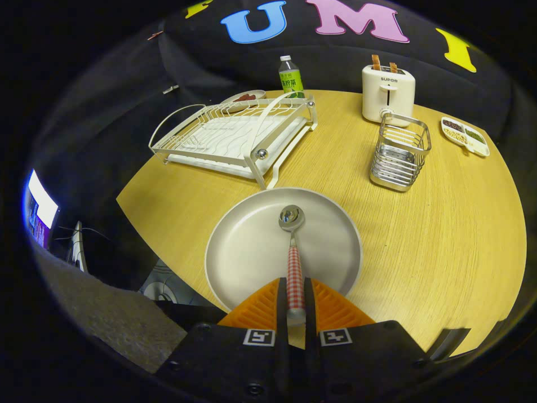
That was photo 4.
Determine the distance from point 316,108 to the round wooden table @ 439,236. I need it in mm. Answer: 485 millimeters
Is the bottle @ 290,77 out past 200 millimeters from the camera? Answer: yes
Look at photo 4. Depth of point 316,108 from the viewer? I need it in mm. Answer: 463 millimeters
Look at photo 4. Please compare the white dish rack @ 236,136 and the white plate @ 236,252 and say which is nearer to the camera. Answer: the white plate
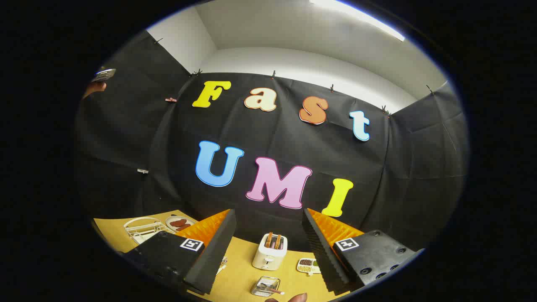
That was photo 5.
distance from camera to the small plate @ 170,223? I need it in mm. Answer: 526 millimeters
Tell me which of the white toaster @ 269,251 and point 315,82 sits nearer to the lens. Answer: the white toaster @ 269,251
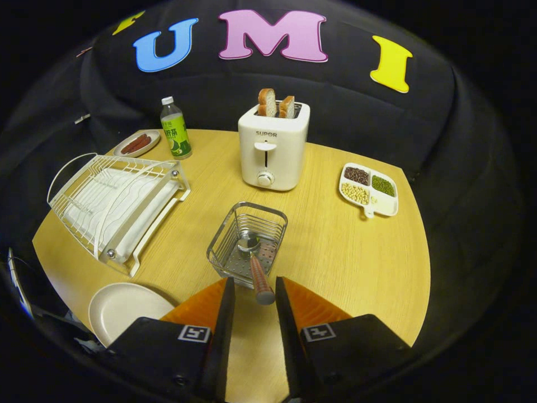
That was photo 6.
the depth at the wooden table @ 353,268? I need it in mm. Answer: 255 millimeters
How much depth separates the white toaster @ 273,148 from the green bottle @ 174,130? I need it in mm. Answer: 101 millimeters
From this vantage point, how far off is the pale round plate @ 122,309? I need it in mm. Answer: 170 millimeters
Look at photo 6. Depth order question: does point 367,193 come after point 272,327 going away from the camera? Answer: yes
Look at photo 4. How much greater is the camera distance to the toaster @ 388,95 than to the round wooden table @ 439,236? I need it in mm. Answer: 99 millimeters
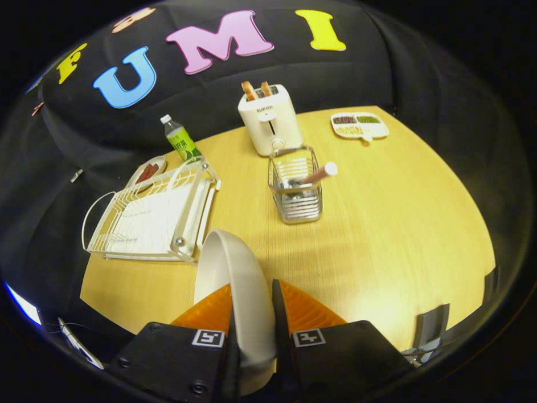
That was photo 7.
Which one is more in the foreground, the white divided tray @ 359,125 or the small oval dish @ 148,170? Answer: the white divided tray
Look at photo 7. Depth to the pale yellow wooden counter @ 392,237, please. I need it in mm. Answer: 228 millimeters
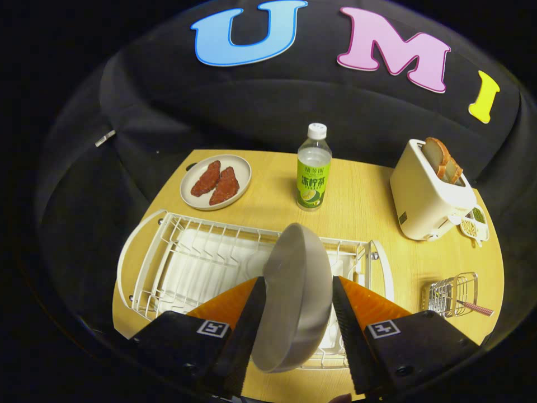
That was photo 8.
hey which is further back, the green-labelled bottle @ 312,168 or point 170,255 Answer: point 170,255
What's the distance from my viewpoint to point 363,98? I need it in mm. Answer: 367 millimeters
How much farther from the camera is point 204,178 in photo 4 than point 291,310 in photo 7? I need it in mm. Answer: 299 millimeters
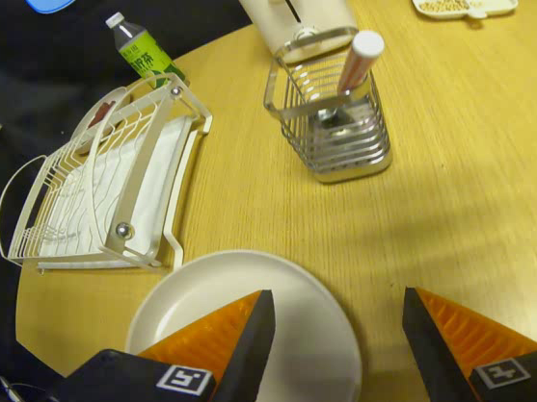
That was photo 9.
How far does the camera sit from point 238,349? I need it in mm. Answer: 99 millimeters
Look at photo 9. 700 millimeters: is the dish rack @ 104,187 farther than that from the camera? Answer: no
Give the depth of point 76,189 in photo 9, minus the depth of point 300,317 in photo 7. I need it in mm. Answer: 415 millimeters
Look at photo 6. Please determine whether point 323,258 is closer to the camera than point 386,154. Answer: yes
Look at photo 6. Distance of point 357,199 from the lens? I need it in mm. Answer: 339 millimeters
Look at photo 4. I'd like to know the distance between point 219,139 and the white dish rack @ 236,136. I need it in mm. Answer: 58 millimeters
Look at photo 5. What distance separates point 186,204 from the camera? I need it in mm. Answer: 786 millimeters
